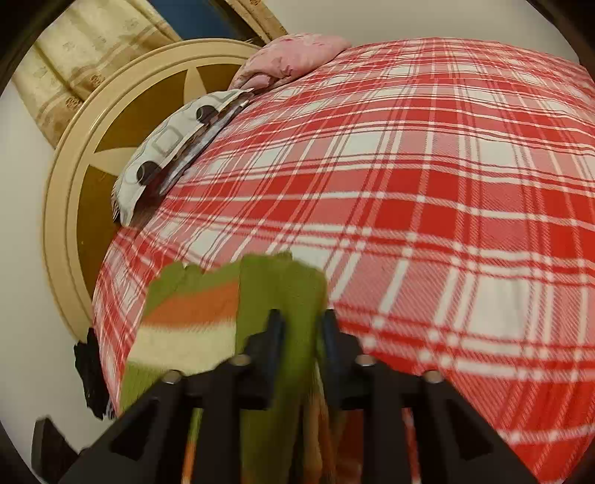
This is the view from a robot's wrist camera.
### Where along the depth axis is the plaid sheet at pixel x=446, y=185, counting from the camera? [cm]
Roughly 16.2 centimeters

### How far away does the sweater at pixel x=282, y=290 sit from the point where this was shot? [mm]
Roughly 131 millimeters

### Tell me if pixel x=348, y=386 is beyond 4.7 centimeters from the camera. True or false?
True

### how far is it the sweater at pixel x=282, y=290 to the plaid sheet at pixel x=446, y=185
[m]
Roughly 0.163 meters

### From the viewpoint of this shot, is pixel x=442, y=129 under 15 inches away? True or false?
True

